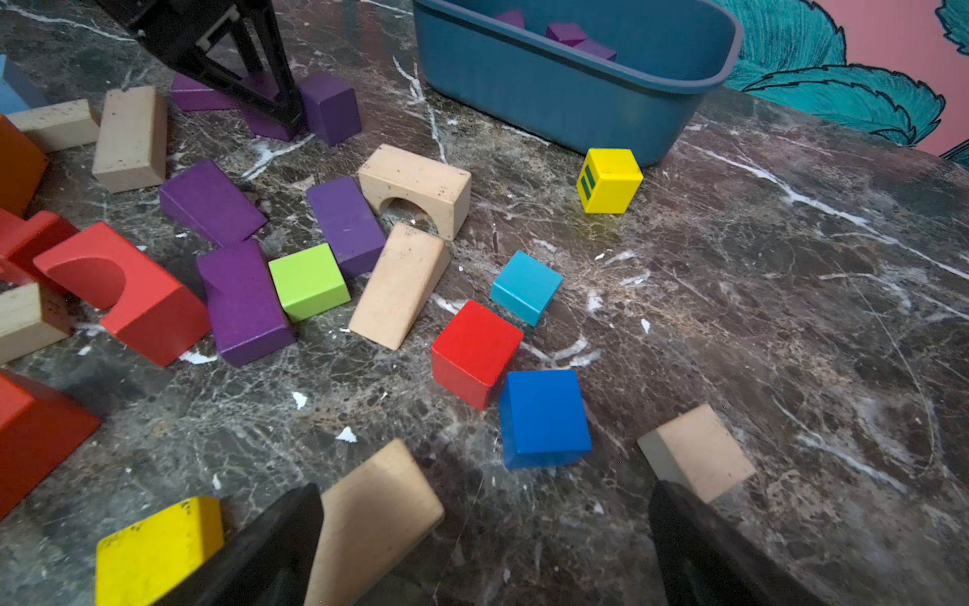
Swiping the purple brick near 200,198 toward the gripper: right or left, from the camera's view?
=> Right.
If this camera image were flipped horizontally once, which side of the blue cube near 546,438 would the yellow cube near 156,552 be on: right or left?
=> Right.
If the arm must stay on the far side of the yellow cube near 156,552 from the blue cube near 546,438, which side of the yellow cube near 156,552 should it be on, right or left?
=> Left.
